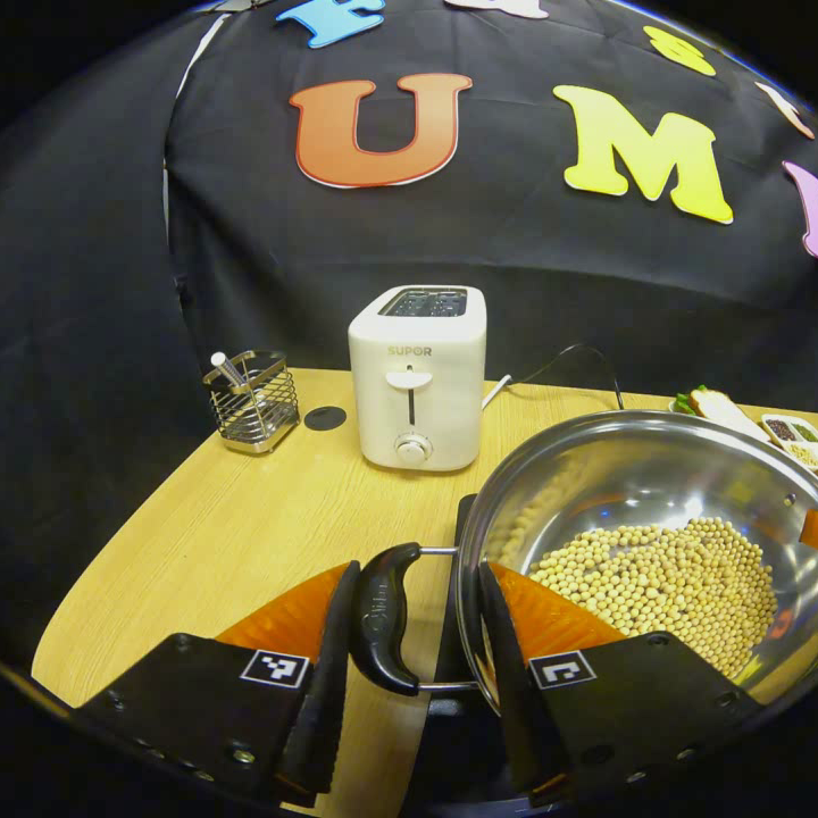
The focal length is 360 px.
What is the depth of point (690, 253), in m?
0.45
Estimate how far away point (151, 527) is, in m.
0.24
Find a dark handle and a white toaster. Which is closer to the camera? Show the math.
Dark handle: at (380, 606), depth ≈ 10.7 cm
White toaster: at (419, 331), depth ≈ 26.8 cm
Depths: 10.7 < 26.8
Closer to the camera: dark handle
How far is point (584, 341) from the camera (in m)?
0.56
